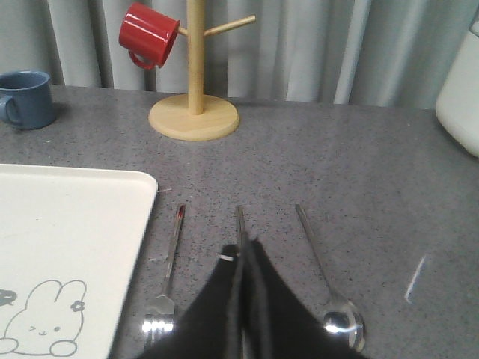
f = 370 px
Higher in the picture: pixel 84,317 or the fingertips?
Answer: the fingertips
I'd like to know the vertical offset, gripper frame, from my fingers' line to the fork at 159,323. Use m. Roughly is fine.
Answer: down by 0.16
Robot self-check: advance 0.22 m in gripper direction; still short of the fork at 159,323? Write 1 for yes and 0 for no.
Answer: 0
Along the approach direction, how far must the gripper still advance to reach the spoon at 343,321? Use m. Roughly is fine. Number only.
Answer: 0.16
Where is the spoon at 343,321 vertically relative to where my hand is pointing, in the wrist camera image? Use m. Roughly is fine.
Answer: down by 0.17
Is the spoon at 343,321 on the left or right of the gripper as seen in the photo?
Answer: right
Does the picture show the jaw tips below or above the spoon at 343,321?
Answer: above
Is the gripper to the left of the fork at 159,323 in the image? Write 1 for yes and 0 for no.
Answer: 0
